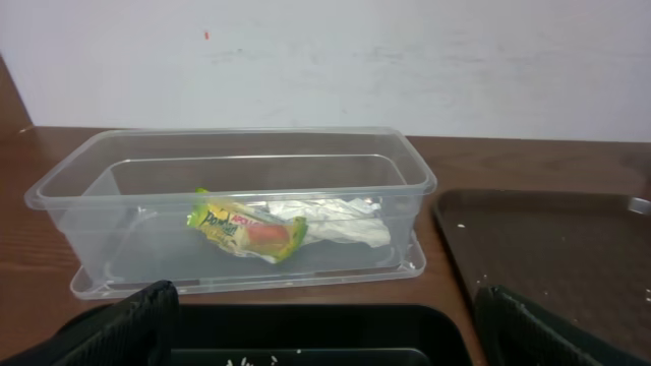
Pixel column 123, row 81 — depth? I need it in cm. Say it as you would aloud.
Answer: Fifty-eight centimetres.
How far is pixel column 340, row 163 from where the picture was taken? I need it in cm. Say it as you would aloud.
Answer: Thirty-eight centimetres.
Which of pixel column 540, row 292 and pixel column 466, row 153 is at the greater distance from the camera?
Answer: Pixel column 466, row 153.
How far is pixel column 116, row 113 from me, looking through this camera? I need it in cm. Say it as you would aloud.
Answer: Sixty-one centimetres.
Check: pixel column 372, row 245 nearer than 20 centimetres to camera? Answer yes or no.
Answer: No.
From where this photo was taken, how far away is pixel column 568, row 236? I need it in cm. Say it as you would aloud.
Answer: Thirty-six centimetres.
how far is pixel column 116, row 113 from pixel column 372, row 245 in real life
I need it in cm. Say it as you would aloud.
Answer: Fifty-seven centimetres.
